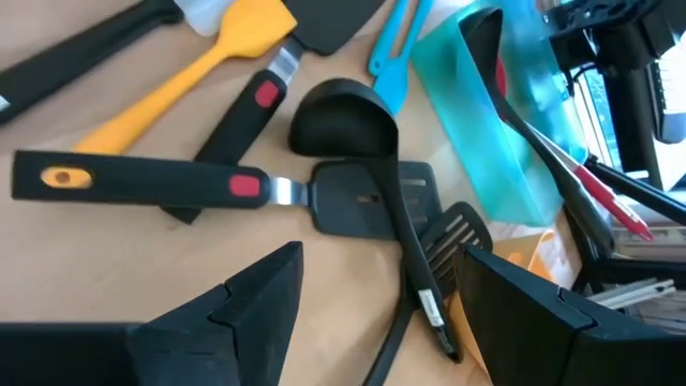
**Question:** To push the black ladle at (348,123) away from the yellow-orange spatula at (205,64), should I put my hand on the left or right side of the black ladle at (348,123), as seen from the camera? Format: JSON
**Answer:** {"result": "left"}

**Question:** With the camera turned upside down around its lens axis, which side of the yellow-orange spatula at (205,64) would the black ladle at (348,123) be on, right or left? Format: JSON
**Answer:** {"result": "left"}

